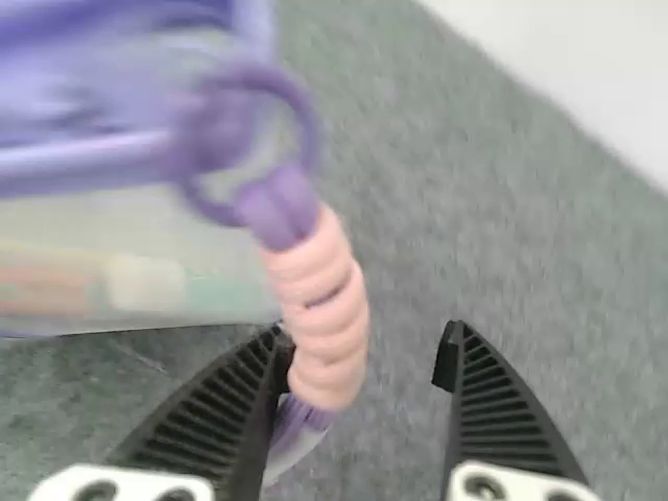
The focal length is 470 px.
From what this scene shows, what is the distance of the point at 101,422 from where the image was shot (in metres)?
0.23

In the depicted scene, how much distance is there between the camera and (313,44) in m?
0.37

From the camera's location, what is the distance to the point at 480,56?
16.82 inches

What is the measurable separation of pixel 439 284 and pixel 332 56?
19.5 cm

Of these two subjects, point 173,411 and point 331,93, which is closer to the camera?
point 173,411

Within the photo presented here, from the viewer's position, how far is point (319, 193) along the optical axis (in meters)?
0.32

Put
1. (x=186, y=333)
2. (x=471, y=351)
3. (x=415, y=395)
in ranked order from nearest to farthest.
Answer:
(x=471, y=351)
(x=186, y=333)
(x=415, y=395)

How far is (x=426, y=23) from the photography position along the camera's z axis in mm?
418

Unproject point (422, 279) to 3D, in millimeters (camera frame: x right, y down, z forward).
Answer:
(54, 19, 327)

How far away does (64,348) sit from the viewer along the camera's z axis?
0.24 m

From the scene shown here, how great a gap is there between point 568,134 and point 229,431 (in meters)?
0.44

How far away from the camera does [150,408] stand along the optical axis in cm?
24.6

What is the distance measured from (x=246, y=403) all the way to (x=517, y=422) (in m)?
0.05

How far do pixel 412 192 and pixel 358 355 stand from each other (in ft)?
0.88

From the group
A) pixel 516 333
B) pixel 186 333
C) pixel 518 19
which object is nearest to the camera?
pixel 186 333

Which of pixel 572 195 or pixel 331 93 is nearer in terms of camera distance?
pixel 331 93

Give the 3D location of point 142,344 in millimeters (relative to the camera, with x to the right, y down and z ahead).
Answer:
(-108, 50, 254)

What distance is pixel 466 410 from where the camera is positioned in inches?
3.81

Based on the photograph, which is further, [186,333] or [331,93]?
[331,93]

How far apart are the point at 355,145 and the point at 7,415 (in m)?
0.26

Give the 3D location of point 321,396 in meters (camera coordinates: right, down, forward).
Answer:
(-0.005, 0.030, 0.096)

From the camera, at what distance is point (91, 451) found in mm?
230

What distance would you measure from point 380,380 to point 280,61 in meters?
0.24
